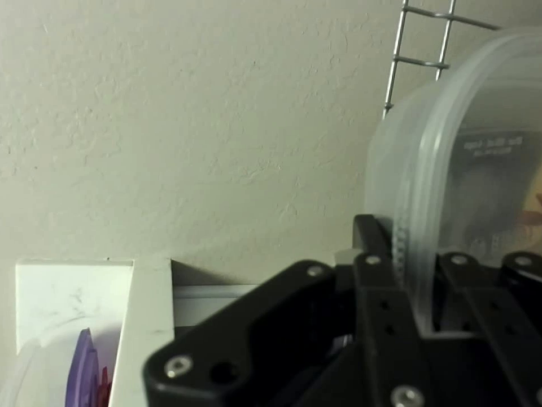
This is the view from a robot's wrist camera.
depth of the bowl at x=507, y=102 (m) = 0.164
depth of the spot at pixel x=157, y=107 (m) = 0.442
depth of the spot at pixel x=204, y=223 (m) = 0.483
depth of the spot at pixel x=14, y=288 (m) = 0.449
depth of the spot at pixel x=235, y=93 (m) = 0.456
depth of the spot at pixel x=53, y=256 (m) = 0.452
